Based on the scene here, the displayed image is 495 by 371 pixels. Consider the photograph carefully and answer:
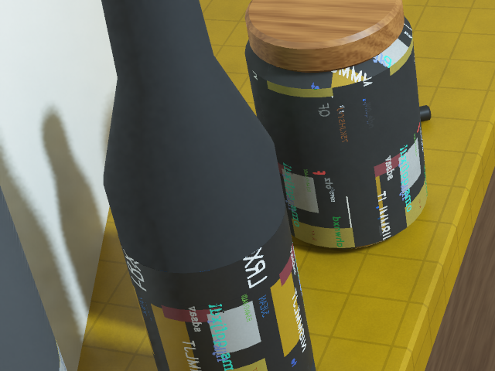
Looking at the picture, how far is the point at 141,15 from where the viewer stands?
377 mm

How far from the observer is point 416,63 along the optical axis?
70.6 centimetres

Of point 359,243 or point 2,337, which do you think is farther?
point 359,243

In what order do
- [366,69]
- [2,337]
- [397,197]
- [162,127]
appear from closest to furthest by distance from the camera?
[2,337] < [162,127] < [366,69] < [397,197]

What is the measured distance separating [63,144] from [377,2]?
0.156 meters

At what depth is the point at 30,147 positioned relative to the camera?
52.3 centimetres

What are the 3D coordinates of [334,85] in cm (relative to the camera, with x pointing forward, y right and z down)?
(52.9, 3.7, -4.2)

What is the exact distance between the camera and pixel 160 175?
403 mm

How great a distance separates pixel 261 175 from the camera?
41.5 cm

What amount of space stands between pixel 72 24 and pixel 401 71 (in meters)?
0.169

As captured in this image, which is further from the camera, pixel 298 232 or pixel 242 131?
pixel 298 232

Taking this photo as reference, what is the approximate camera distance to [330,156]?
551 mm

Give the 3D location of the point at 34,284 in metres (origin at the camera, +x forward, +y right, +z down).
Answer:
(0.329, -0.056, 0.026)

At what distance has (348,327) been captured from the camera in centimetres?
55.1

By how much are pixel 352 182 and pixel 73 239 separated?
129 mm

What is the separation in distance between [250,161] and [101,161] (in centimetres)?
24.2

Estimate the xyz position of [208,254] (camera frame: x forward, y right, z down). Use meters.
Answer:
(0.416, -0.013, 0.023)

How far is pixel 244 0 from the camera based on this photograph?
0.794 m

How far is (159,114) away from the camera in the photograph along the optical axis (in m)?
0.396

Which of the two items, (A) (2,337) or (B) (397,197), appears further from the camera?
(B) (397,197)

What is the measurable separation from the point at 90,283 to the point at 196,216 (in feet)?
0.658

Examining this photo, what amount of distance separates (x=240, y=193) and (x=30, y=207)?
13.6 centimetres

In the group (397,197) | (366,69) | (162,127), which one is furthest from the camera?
(397,197)
